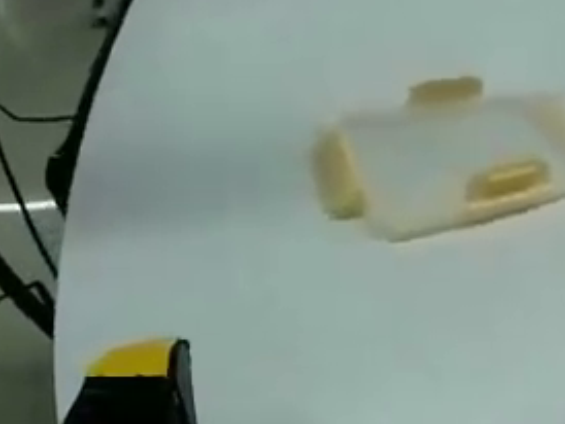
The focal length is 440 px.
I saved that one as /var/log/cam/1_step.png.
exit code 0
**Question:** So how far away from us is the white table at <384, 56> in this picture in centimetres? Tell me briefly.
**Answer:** 38.3 cm, roughly.

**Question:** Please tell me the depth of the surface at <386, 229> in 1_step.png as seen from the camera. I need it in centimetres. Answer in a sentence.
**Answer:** It's roughly 25.5 cm from the lens.

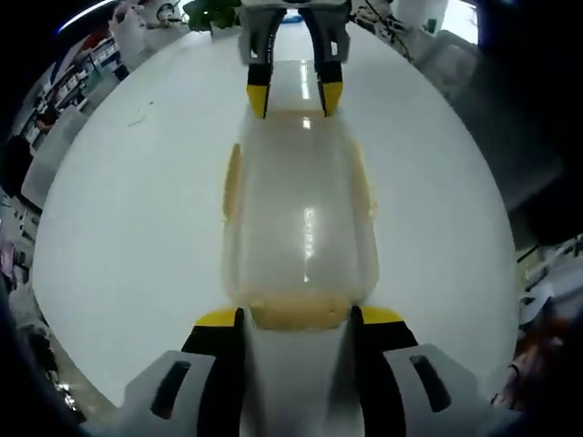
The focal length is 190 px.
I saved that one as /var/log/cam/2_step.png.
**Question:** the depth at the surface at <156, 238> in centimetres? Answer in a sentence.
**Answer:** The camera is 14.8 cm from the surface at <156, 238>.

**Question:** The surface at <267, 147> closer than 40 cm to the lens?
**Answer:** Yes

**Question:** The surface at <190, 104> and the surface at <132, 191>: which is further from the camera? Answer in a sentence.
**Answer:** The surface at <190, 104> is farther.

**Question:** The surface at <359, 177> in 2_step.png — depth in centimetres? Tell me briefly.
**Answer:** Roughly 15.8 cm from the viewpoint.

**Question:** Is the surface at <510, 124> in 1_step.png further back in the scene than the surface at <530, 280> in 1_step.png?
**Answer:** Yes

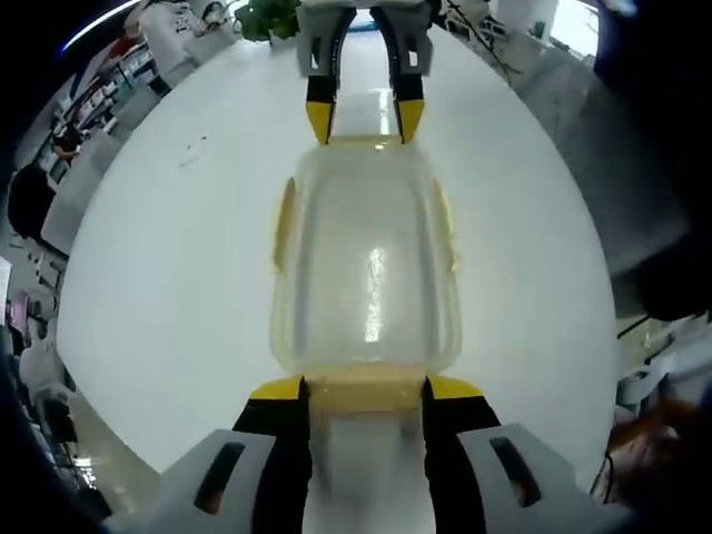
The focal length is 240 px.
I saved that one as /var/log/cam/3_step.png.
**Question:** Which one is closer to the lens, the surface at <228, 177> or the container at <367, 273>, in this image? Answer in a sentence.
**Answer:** Pretty sure it's the container at <367, 273>.

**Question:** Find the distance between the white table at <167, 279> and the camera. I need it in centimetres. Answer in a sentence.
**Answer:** It's roughly 20.4 cm from the lens.

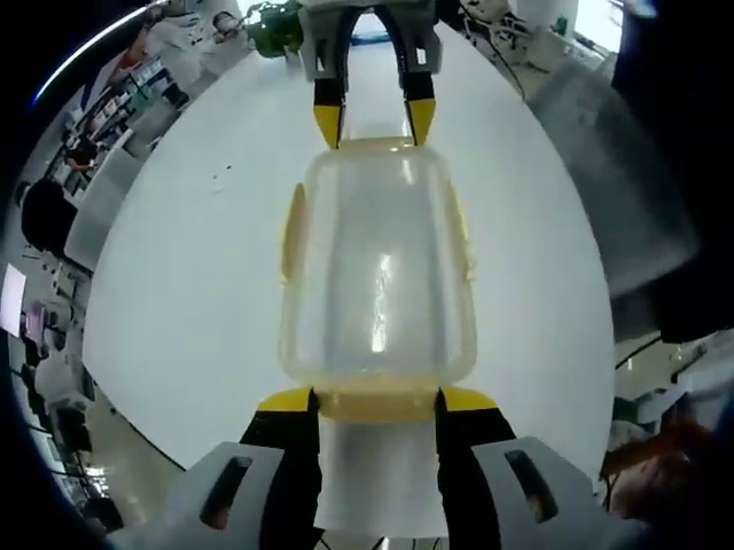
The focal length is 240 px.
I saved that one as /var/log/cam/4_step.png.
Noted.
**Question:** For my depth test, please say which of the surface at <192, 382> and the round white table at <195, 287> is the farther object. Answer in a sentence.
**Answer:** The round white table at <195, 287> is further.

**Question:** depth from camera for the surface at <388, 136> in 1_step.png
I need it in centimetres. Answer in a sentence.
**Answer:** The camera is 30.5 cm from the surface at <388, 136> in 1_step.png.

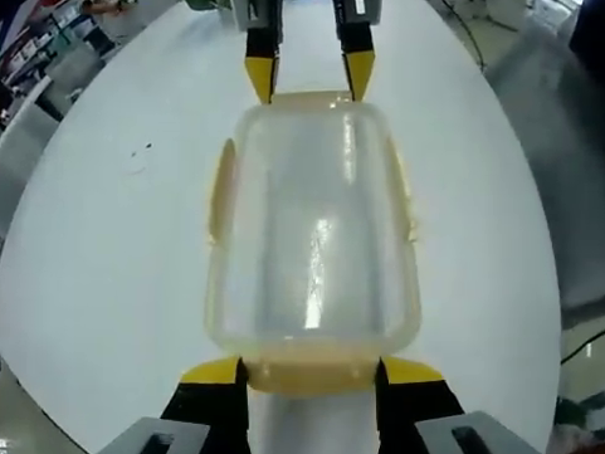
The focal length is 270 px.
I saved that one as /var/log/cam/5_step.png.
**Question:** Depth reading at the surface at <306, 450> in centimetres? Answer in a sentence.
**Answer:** The camera is 18.4 cm from the surface at <306, 450>.

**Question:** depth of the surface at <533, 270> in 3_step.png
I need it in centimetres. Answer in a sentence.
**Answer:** The depth is 18.4 cm.

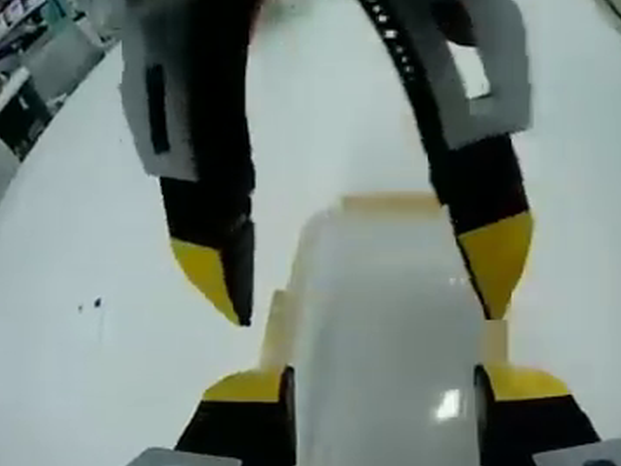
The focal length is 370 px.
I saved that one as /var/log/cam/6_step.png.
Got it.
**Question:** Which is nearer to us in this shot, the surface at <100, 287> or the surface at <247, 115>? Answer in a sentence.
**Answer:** That would be the surface at <100, 287>.

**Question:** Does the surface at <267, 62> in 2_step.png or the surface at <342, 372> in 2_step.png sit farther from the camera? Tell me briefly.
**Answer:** The surface at <267, 62> in 2_step.png, by depth.

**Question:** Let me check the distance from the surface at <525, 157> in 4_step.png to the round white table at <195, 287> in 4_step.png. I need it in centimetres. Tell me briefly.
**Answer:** Around 53.1 cm, point to point.

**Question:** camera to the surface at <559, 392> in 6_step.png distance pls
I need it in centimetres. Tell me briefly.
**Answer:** Roughly 6.9 cm.

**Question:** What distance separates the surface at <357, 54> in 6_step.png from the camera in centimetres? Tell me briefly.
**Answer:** Somewhere near 42.5 cm.

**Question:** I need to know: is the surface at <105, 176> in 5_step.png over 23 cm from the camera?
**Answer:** Yes

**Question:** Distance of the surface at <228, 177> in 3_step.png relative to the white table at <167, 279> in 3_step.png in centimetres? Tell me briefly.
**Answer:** Around 14.8 cm, point to point.

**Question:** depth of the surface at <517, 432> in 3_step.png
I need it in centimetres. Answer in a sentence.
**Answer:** I'd say 4.8 cm.

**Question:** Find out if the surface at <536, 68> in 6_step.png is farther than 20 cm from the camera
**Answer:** Yes

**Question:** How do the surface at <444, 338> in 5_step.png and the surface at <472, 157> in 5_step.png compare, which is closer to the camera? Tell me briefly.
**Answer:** The surface at <444, 338> in 5_step.png.

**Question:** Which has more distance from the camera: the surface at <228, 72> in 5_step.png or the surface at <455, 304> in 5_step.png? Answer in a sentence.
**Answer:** The surface at <228, 72> in 5_step.png is further away.

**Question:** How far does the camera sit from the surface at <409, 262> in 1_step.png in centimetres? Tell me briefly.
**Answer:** Somewhere near 24.2 cm.

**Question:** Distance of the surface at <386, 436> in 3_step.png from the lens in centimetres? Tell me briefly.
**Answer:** Maybe 14.5 cm.

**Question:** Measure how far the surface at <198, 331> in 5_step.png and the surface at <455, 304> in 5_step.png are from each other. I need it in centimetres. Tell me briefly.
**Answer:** roughly 26.2 cm

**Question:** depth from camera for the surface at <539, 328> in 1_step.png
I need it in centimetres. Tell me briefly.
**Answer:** Approximately 20.2 cm.

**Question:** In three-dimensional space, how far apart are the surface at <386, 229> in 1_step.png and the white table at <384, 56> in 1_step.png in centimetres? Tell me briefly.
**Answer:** Best guess: 20.5 cm.

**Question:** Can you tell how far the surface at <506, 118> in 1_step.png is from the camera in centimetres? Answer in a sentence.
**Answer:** The surface at <506, 118> in 1_step.png sits about 30.9 cm away.

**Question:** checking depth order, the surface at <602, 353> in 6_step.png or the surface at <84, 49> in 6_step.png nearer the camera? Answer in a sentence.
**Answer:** The surface at <602, 353> in 6_step.png is closest.

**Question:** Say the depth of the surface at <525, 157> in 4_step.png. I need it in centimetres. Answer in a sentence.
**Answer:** That's 29.2 cm.

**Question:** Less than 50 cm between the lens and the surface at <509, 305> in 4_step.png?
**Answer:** Yes

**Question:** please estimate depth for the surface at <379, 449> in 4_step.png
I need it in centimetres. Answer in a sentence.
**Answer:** It's about 18.9 cm away.

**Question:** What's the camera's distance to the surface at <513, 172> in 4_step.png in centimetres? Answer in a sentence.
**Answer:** I'd estimate 28.3 cm.

